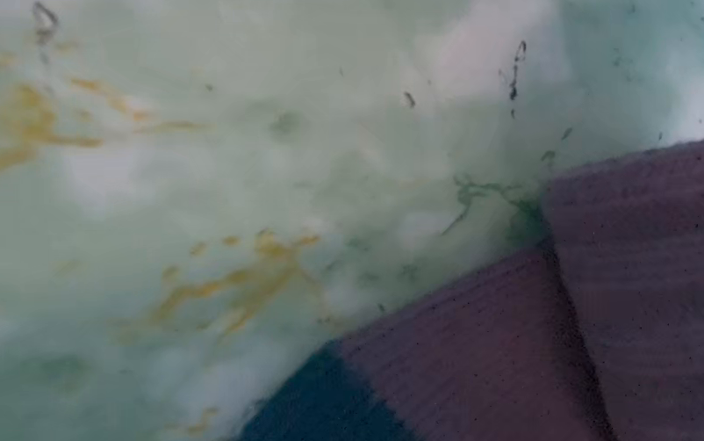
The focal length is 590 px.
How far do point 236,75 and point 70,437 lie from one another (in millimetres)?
48

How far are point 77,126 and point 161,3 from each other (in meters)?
0.019

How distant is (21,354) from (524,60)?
91 mm

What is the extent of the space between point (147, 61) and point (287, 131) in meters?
0.019

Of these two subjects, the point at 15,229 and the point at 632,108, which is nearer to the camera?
the point at 15,229

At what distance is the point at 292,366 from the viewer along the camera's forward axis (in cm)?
8.9

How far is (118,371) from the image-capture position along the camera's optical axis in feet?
0.262

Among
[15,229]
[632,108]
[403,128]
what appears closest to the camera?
[15,229]

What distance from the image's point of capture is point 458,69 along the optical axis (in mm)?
106

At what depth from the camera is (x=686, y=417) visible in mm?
80

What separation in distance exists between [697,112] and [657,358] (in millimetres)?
84

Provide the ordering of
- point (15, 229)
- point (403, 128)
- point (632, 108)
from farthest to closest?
point (632, 108), point (403, 128), point (15, 229)

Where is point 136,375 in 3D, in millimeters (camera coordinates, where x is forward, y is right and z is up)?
(81, -26, -18)

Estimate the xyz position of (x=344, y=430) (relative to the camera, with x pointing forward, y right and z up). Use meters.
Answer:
(0.084, 0.000, -0.028)

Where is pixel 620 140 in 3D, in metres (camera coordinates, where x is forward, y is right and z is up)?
(0.124, 0.060, 0.017)

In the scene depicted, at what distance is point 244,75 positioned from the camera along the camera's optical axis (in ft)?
0.294

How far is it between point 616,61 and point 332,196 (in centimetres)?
7.6

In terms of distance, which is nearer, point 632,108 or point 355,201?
point 355,201

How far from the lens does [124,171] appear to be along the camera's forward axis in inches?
3.23

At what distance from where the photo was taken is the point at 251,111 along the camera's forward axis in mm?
89

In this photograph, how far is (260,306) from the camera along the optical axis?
0.288ft

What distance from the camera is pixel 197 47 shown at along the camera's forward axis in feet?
0.286

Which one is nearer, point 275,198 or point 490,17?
point 275,198
